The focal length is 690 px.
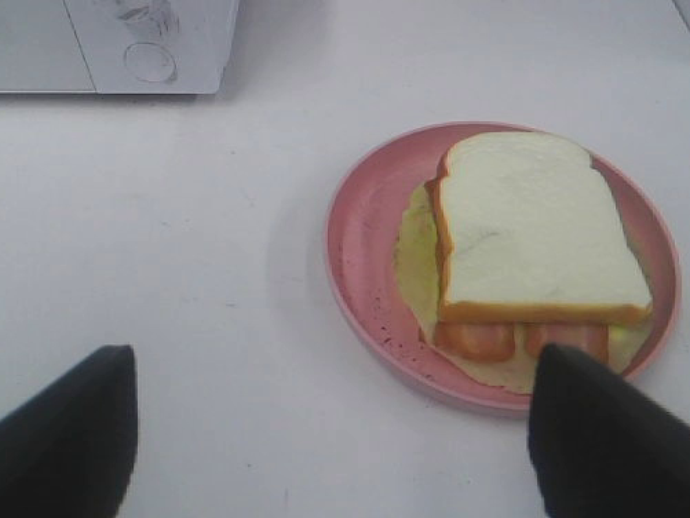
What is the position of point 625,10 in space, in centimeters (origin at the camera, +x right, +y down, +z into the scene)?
(24.9, -22.0, 60.4)

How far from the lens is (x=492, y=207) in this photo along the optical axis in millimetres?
398

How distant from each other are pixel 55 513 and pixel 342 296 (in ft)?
0.997

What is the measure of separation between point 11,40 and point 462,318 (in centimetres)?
36.3

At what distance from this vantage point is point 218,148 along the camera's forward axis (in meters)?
0.500

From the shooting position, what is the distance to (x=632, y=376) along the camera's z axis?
368 mm

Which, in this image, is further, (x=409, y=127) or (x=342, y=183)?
(x=409, y=127)

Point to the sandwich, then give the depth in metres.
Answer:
(532, 244), 0.383 metres

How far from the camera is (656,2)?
0.612 metres

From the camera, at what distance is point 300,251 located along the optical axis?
1.462 feet

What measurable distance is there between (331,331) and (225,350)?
63 mm

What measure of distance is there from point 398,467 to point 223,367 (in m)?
0.112

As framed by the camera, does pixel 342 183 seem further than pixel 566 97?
No

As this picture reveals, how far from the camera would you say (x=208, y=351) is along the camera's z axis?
0.404 meters

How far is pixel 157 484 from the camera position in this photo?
36.1cm

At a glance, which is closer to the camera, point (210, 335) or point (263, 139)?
point (210, 335)

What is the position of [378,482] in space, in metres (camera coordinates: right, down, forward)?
(0.017, 0.114, 0.361)

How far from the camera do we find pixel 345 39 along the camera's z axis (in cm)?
57.7

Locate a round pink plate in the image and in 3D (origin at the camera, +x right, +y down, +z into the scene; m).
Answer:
[357, 258], at (0.008, -0.001, 0.433)
